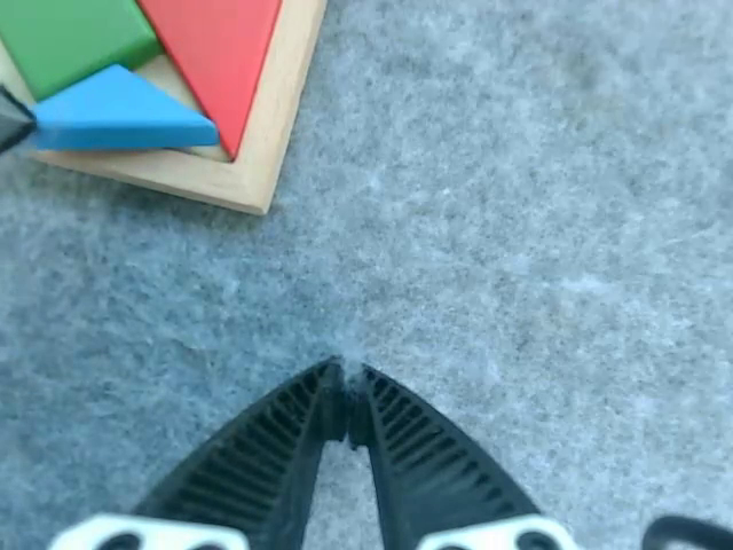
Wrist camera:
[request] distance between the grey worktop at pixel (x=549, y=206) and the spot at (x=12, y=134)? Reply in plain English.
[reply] Going straight from the grey worktop at pixel (x=549, y=206) to the spot at (x=12, y=134) covers 13.1 centimeters.
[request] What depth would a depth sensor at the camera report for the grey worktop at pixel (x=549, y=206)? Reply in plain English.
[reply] The scene depth at the grey worktop at pixel (x=549, y=206) is 14.3 centimeters.
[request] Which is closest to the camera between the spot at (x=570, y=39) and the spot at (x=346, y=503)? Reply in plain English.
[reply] From the camera's viewpoint, the closer of the spot at (x=570, y=39) and the spot at (x=346, y=503) is the spot at (x=346, y=503).
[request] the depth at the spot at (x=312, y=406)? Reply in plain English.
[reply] The spot at (x=312, y=406) has a depth from the camera of 10.5 centimeters.
